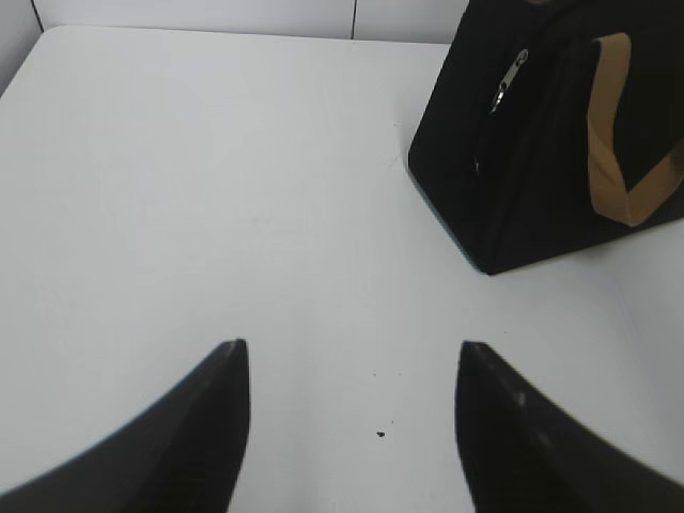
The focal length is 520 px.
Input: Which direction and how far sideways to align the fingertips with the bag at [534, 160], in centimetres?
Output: From here, 12.8 centimeters to the right.
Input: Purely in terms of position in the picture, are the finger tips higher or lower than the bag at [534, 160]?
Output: The finger tips are lower in the picture.
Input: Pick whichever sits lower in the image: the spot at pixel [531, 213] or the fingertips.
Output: In the image, the fingertips appear lower than the spot at pixel [531, 213].
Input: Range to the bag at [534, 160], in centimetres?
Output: Roughly 36.1 centimeters from the viewpoint.
